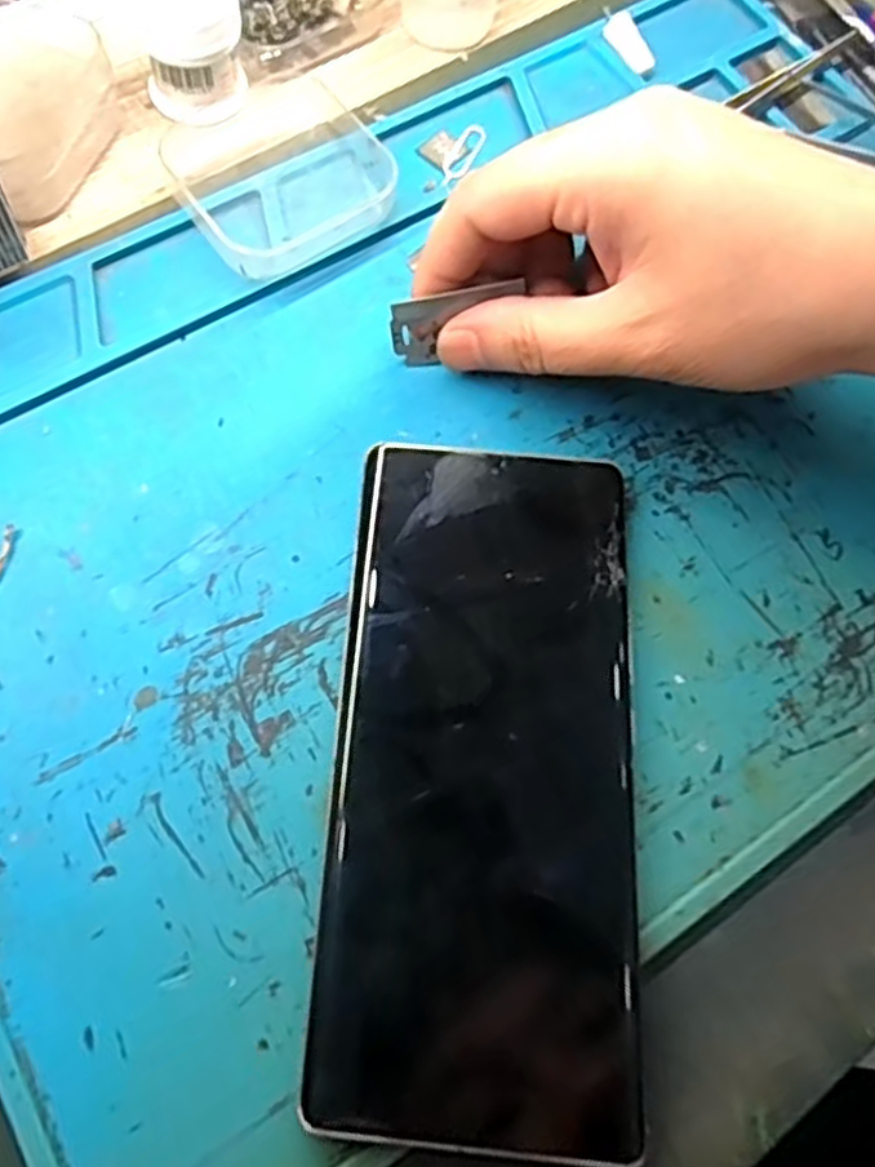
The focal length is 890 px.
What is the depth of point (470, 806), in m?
0.212
